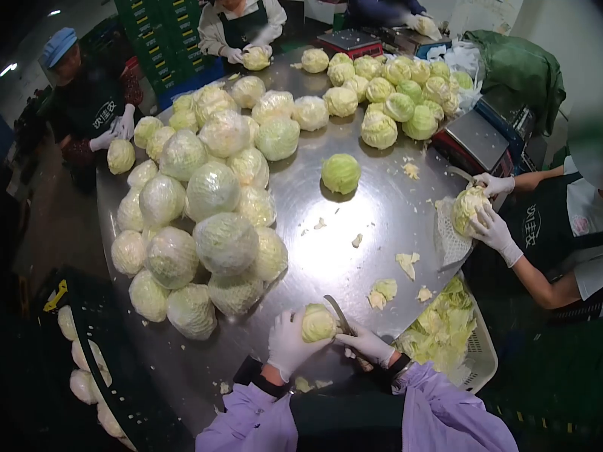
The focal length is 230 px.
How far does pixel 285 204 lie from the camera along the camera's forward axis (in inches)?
26.45

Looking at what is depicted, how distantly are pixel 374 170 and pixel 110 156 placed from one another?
1.00m

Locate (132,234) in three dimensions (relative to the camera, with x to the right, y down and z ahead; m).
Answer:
(-0.486, 0.024, 0.533)

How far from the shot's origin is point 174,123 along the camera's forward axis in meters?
0.70

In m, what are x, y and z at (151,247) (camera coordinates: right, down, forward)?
(-0.321, 0.045, 0.416)

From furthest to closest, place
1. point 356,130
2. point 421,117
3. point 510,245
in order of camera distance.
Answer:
point 356,130 > point 421,117 > point 510,245

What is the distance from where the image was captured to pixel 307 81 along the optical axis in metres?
0.94

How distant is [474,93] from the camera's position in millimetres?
805

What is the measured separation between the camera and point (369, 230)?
24.51 inches

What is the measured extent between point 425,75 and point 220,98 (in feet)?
2.45

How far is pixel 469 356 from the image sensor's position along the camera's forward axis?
74.7 centimetres

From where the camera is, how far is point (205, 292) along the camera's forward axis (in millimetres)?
482

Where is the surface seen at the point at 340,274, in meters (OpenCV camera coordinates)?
(0.100, 0.125, 0.582)

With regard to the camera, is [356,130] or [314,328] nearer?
[314,328]

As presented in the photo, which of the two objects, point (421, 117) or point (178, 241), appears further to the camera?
point (421, 117)

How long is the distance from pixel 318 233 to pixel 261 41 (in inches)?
38.75

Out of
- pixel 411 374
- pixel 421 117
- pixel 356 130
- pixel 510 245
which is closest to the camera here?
pixel 411 374

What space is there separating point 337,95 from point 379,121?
0.18 m

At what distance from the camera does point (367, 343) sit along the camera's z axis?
42.3 cm

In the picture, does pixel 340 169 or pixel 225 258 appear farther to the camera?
pixel 340 169

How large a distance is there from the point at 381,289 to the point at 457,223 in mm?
287

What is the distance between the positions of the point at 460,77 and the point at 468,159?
61.2 cm

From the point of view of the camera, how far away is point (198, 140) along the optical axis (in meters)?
0.52
